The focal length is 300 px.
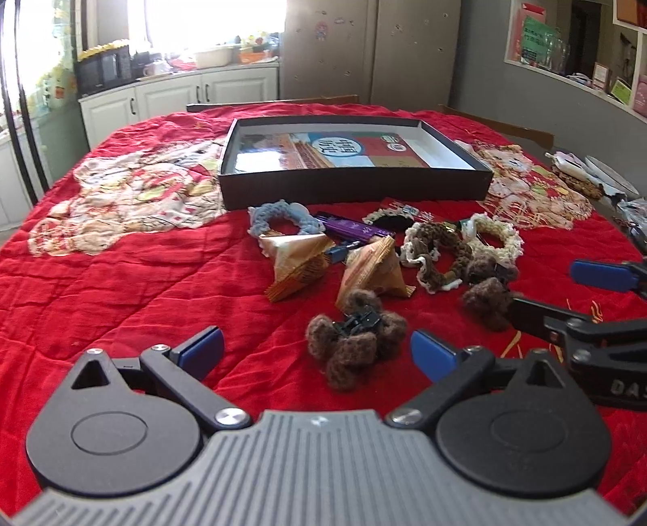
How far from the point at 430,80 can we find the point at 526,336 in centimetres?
158.7

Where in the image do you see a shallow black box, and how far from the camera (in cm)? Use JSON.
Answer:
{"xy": [351, 189], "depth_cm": 30.5}

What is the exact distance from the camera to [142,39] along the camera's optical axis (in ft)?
4.783

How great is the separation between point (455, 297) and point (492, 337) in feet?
0.141

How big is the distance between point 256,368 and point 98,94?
2.123 meters

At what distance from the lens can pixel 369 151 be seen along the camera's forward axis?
421 millimetres

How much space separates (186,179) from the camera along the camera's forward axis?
1.139 feet

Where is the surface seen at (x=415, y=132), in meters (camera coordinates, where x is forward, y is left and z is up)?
(0.482, -0.168, 0.220)

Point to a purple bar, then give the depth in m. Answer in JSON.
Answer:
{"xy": [354, 230], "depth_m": 0.253}

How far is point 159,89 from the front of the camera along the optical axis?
1.434m

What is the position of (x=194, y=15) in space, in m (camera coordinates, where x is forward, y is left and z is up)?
(1.484, 0.898, 1.723)

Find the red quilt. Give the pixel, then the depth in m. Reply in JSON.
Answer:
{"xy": [121, 283], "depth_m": 0.213}

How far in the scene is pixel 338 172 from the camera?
28.9cm

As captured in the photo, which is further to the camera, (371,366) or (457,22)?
(457,22)

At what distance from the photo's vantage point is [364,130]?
1.556 feet

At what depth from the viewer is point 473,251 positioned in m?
0.253

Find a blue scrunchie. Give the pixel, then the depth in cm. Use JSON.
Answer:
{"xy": [282, 220], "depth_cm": 27.7}

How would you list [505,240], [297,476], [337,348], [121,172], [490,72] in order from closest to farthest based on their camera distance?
[297,476], [337,348], [505,240], [121,172], [490,72]

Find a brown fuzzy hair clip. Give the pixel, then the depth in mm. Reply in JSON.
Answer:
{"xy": [356, 337], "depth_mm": 153}

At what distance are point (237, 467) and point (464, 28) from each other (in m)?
1.904

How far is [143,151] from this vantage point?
1.415 ft

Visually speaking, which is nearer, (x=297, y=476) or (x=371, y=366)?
(x=297, y=476)
